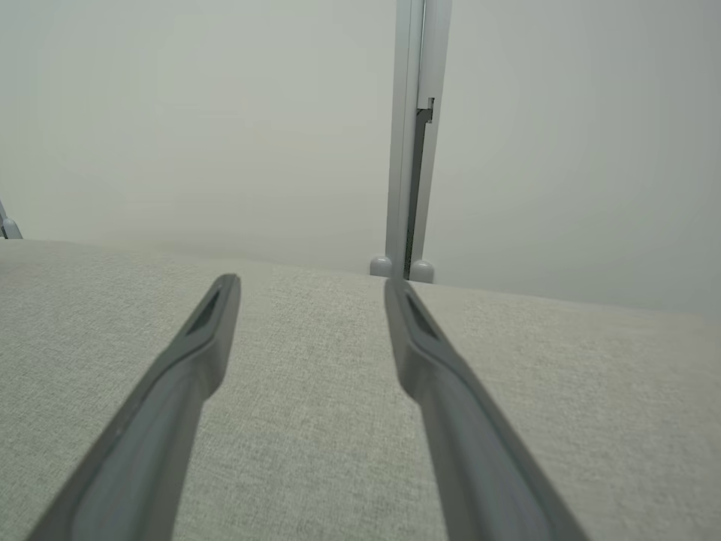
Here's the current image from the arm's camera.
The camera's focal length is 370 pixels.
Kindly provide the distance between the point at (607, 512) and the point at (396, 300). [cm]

around 16.0 cm

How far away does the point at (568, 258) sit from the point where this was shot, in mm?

around 581 mm

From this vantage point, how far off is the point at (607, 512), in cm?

around 17.2 cm

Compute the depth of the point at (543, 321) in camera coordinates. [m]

around 0.308 m

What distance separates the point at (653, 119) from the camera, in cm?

around 47.7 cm

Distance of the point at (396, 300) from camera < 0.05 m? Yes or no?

no

